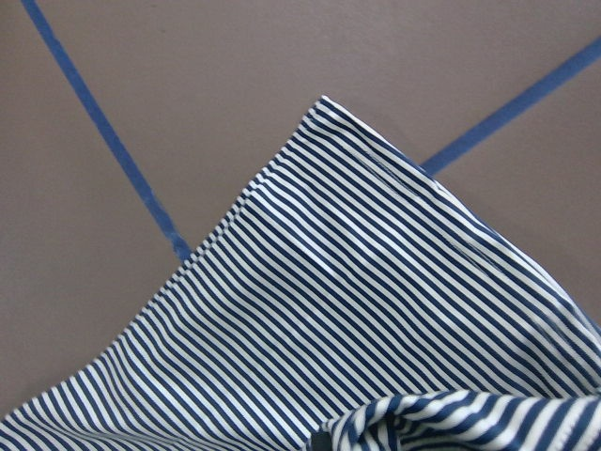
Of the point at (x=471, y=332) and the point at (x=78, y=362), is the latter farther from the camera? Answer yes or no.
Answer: yes
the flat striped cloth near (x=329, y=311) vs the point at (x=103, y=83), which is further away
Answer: point at (x=103, y=83)
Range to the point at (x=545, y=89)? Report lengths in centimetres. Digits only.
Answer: 24.6
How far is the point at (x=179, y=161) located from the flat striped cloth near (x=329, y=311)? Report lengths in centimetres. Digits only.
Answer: 13.9
